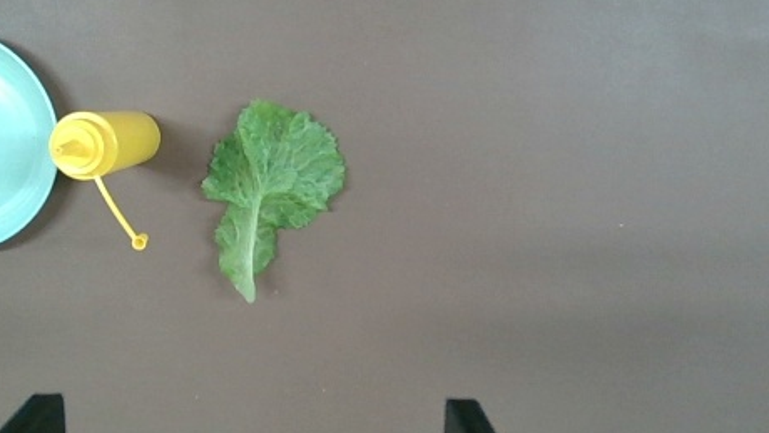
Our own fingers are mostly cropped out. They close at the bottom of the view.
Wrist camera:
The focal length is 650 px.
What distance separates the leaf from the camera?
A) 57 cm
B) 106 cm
A)

